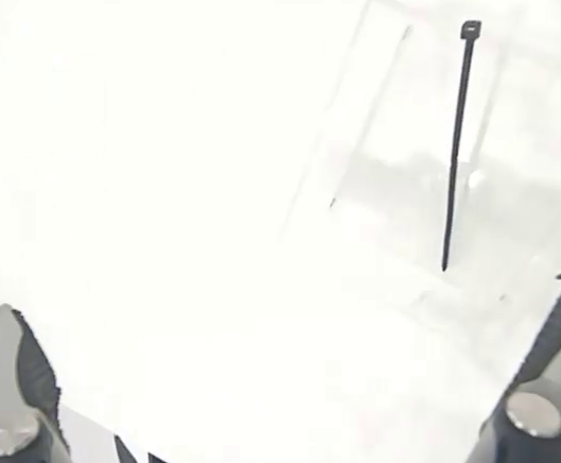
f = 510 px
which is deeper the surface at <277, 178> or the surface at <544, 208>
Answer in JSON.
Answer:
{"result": "surface at <277, 178>"}
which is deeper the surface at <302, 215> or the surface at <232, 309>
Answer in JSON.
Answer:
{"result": "surface at <232, 309>"}
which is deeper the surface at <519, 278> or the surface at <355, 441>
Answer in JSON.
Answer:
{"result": "surface at <355, 441>"}
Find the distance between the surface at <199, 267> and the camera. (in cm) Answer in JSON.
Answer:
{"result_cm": 27.8}
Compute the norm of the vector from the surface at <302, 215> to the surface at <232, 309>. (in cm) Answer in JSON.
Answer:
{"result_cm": 7.5}
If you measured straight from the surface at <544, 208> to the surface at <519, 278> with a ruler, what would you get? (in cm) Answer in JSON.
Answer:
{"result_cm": 3.0}
